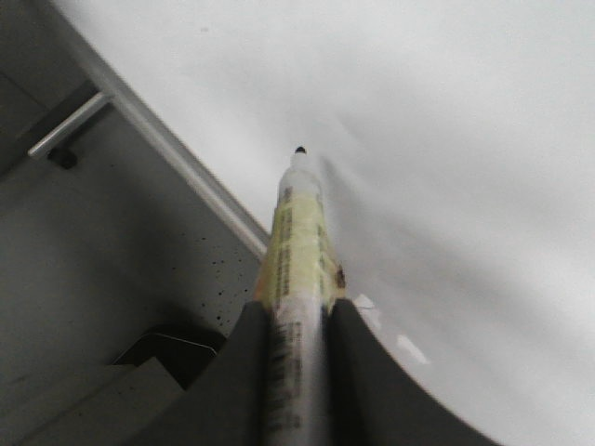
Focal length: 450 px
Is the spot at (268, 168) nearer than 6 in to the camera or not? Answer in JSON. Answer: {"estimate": false}
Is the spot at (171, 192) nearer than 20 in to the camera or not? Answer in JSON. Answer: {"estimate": false}
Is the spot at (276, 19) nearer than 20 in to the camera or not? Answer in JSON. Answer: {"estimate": true}
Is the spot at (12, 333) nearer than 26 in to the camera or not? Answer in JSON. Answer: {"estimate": false}
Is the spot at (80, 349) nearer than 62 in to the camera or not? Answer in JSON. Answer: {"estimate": true}
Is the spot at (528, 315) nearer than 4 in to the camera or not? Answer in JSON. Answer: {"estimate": false}
